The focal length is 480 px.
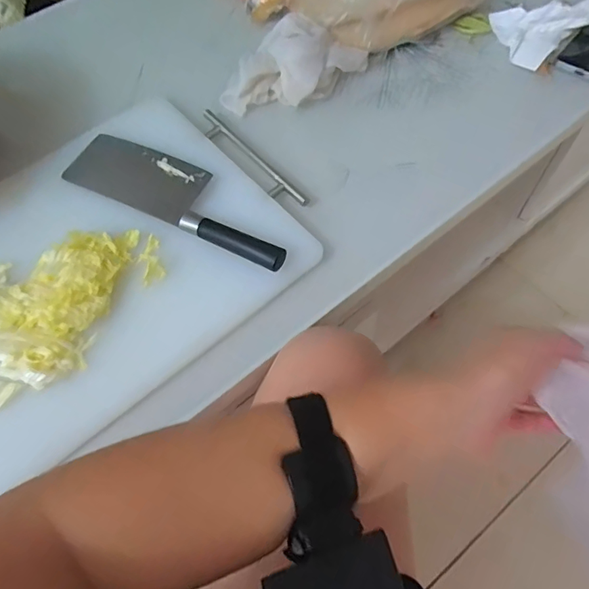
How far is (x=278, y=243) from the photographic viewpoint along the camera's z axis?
0.50 m

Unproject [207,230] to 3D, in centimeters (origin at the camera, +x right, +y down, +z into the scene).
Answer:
(-9.1, -6.6, 49.4)

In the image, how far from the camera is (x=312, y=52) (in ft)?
1.88

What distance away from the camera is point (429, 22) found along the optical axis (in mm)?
633

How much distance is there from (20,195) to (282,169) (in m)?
0.31

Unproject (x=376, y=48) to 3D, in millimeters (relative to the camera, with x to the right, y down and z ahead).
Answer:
(110, -328, 624)

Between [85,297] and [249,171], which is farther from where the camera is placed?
[249,171]

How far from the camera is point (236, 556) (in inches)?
9.73

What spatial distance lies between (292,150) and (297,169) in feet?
0.11

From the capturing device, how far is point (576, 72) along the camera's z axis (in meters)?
0.60

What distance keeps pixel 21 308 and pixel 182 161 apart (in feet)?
0.75

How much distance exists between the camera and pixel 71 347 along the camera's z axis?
1.490 feet

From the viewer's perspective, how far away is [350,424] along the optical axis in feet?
0.90

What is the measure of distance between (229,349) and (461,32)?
54.2cm

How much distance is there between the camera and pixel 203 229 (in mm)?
494

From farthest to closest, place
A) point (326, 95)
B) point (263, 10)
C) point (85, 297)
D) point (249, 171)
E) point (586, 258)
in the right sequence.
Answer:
point (586, 258), point (263, 10), point (326, 95), point (249, 171), point (85, 297)

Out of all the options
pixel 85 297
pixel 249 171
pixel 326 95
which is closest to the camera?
pixel 85 297

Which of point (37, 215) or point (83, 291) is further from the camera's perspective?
point (37, 215)

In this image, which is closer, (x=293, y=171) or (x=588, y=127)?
(x=293, y=171)

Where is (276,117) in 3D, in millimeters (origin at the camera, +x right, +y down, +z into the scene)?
(-23, -226, 599)

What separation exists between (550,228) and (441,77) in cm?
55.9

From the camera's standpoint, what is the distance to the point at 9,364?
0.45m

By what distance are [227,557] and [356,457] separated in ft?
0.27
